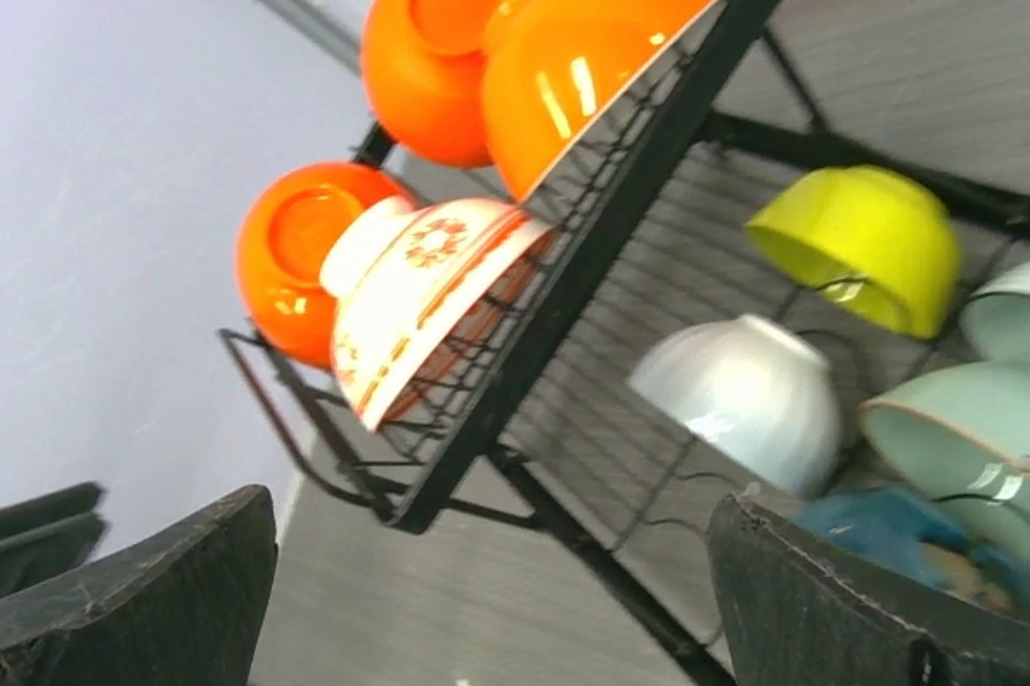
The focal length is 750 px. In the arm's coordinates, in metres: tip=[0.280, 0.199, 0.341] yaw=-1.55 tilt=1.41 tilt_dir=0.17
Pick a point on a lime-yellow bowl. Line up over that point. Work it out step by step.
Lime-yellow bowl: at (852, 232)
Where the gripper would land: (945, 680)
Gap right in the picture ~ 0.035 m, ignoring height (the point only appears left of the landing spot because of the viewpoint)
Gap up in the picture ~ 0.185 m
Picture right, in the arm's axes = (cos(yaw), sin(yaw)) = (cos(-1.55), sin(-1.55)) = (0.021, -1.000)
Picture up, in the arm's axes = (-sin(yaw), cos(yaw)) = (1.000, 0.021)
Move = gap right * picture right + gap up * picture up = 0.035 * (0.021, -1.000) + 0.185 * (1.000, 0.021) = (0.186, -0.031) m
Target = tip + move = (0.280, 0.199) + (0.186, -0.031) = (0.466, 0.168) m
Distance to move = sqrt(0.186**2 + (-0.031)**2) = 0.189 m
Lined up before moving (within 0.02 m)? 0.189 >= 0.02, so no
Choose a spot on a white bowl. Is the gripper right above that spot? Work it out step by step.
White bowl: at (736, 376)
Where the gripper would land: (945, 680)
Gap right in the picture ~ -0.032 m
Gap up in the picture ~ 0.133 m
Picture right, in the arm's axes = (cos(yaw), sin(yaw)) = (cos(-1.55), sin(-1.55)) = (0.021, -1.000)
Picture up, in the arm's axes = (-sin(yaw), cos(yaw)) = (1.000, 0.021)
Move = gap right * picture right + gap up * picture up = -0.032 * (0.021, -1.000) + 0.133 * (1.000, 0.021) = (0.132, 0.035) m
Target = tip + move = (0.280, 0.199) + (0.132, 0.035) = (0.412, 0.234) m
Distance to move = sqrt(0.132**2 + 0.035**2) = 0.137 m
Lined up (within 0.02 m)? 0.137 >= 0.02, so no
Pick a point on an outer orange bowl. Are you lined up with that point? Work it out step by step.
Outer orange bowl: at (302, 212)
Where the gripper would land: (945, 680)
Gap right in the picture ~ -0.156 m
Gap up in the picture ~ 0.195 m
Picture right, in the arm's axes = (cos(yaw), sin(yaw)) = (cos(-1.55), sin(-1.55)) = (0.021, -1.000)
Picture up, in the arm's axes = (-sin(yaw), cos(yaw)) = (1.000, 0.021)
Move = gap right * picture right + gap up * picture up = -0.156 * (0.021, -1.000) + 0.195 * (1.000, 0.021) = (0.192, 0.160) m
Target = tip + move = (0.280, 0.199) + (0.192, 0.160) = (0.472, 0.359) m
Distance to move = sqrt(0.192**2 + 0.160**2) = 0.250 m
Lined up (within 0.02 m)? 0.250 >= 0.02, so no
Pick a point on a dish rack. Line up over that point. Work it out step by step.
Dish rack: at (653, 191)
Where the gripper would land: (945, 680)
Gap right in the picture ~ -0.002 m
Gap up in the picture ~ 0.148 m
Picture right, in the arm's axes = (cos(yaw), sin(yaw)) = (cos(-1.55), sin(-1.55)) = (0.021, -1.000)
Picture up, in the arm's axes = (-sin(yaw), cos(yaw)) = (1.000, 0.021)
Move = gap right * picture right + gap up * picture up = -0.002 * (0.021, -1.000) + 0.148 * (1.000, 0.021) = (0.148, 0.005) m
Target = tip + move = (0.280, 0.199) + (0.148, 0.005) = (0.428, 0.204) m
Distance to move = sqrt(0.148**2 + 0.005**2) = 0.148 m
Lined up before moving (within 0.02 m)? 0.148 >= 0.02, so no
